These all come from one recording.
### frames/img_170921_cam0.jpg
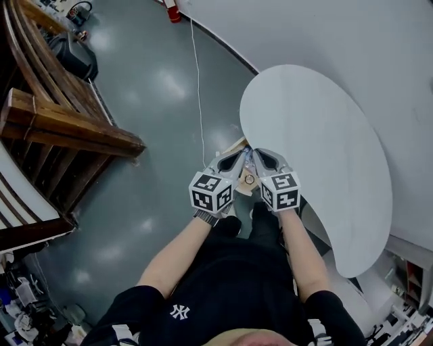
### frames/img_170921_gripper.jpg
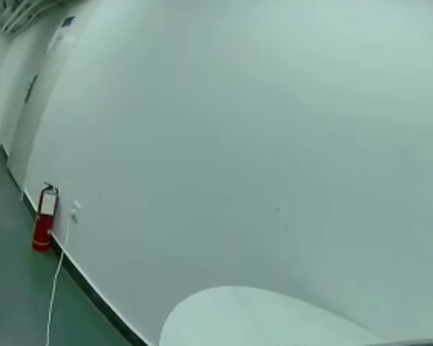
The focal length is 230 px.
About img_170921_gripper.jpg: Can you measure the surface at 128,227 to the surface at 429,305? 1.31 metres
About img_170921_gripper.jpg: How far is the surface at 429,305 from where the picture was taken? 0.42 metres
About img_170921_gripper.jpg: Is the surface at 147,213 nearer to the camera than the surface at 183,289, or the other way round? the surface at 183,289
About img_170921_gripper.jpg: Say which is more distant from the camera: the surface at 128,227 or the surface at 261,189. the surface at 128,227
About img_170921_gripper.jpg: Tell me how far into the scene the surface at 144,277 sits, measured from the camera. 1.05 metres
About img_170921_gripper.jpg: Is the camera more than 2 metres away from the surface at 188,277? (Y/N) N
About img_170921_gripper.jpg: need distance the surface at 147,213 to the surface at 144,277 0.30 metres
